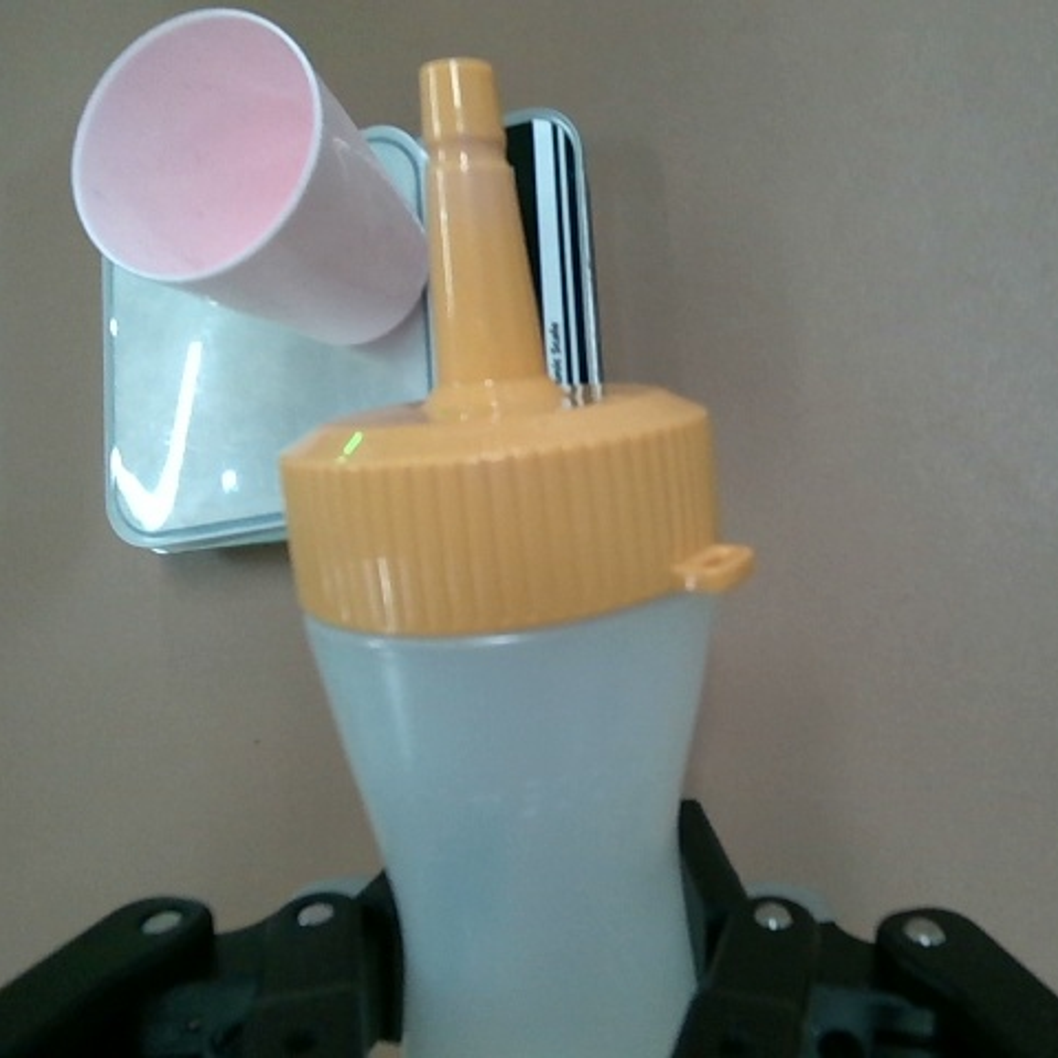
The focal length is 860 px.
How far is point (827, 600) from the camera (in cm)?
28.7
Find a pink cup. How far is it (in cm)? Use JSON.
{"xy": [228, 181], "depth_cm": 26.4}
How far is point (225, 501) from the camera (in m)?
0.316
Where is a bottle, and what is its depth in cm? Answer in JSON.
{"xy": [512, 563], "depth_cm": 9.9}
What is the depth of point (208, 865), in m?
0.345
